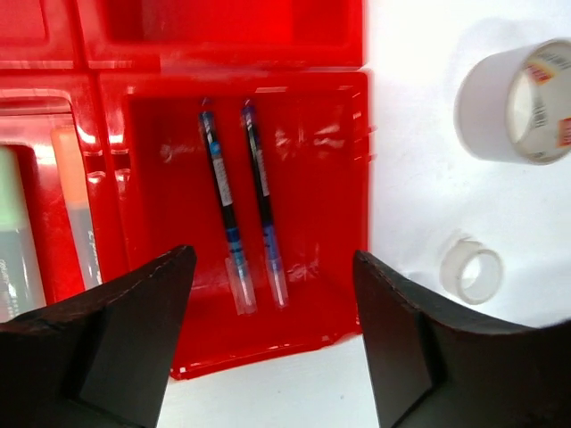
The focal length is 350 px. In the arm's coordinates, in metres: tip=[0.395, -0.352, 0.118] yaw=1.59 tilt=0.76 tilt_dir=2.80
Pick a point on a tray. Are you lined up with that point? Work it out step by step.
Tray: pixel (343, 179)
Going straight down, the gripper lands at: (234, 219)
Offset right in the image ≈ 0.050 m
Offset up in the image ≈ 0.030 m
Image right, in the arm's axes = (cos(yaw), sin(yaw)) = (cos(1.59), sin(1.59)) = (-0.019, 1.000)
Image up, in the arm's axes = (-sin(yaw), cos(yaw)) = (-1.000, -0.019)
Move = offset right × image right + offset up × image up = 0.050 × (-0.019, 1.000) + 0.030 × (-1.000, -0.019) = (-0.031, 0.049) m
Goal = tip + move = (0.395, -0.352) + (-0.031, 0.049) = (0.364, -0.303) m
Distance to move = √((-0.031)² + 0.049²) = 0.058 m
Lined up (within 0.02 m)? 0.058 ≥ 0.02, so no
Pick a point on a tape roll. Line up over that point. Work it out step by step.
Tape roll: pixel (523, 102)
Going straight down, the gripper lands at: (234, 219)
Offset right in the image ≈ 0.239 m
Offset up in the image ≈ 0.086 m
Image right, in the arm's axes = (cos(yaw), sin(yaw)) = (cos(1.59), sin(1.59)) = (-0.019, 1.000)
Image up, in the arm's axes = (-sin(yaw), cos(yaw)) = (-1.000, -0.019)
Move = offset right × image right + offset up × image up = 0.239 × (-0.019, 1.000) + 0.086 × (-1.000, -0.019) = (-0.091, 0.237) m
Goal = tip + move = (0.395, -0.352) + (-0.091, 0.237) = (0.304, -0.115) m
Distance to move = √((-0.091)² + 0.237²) = 0.254 m
Lined up before the move (within 0.02 m)? 0.254 ≥ 0.02, so no
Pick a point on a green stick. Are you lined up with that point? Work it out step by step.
Green stick: pixel (12, 237)
Going straight down, the gripper lands at: (234, 219)
Offset right in the image ≈ -0.125 m
Offset up in the image ≈ -0.004 m
Image right, in the arm's axes = (cos(yaw), sin(yaw)) = (cos(1.59), sin(1.59)) = (-0.019, 1.000)
Image up, in the arm's axes = (-sin(yaw), cos(yaw)) = (-1.000, -0.019)
Move = offset right × image right + offset up × image up = -0.125 × (-0.019, 1.000) + (-0.004) × (-1.000, -0.019) = (0.006, -0.125) m
Goal = tip + move = (0.395, -0.352) + (0.006, -0.125) = (0.401, -0.477) m
Distance to move = √(0.006² + (-0.125)²) = 0.125 m
Lined up (within 0.02 m)? 0.125 ≥ 0.02, so no
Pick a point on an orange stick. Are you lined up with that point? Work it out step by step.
Orange stick: pixel (76, 209)
Going straight down, the gripper lands at: (234, 219)
Offset right in the image ≈ -0.092 m
Offset up in the image ≈ 0.011 m
Image right, in the arm's axes = (cos(yaw), sin(yaw)) = (cos(1.59), sin(1.59)) = (-0.019, 1.000)
Image up, in the arm's axes = (-sin(yaw), cos(yaw)) = (-1.000, -0.019)
Move = offset right × image right + offset up × image up = -0.092 × (-0.019, 1.000) + 0.011 × (-1.000, -0.019) = (-0.009, -0.092) m
Goal = tip + move = (0.395, -0.352) + (-0.009, -0.092) = (0.386, -0.444) m
Distance to move = √((-0.009)² + (-0.092)²) = 0.092 m
Lined up (within 0.02 m)? 0.092 ≥ 0.02, so no
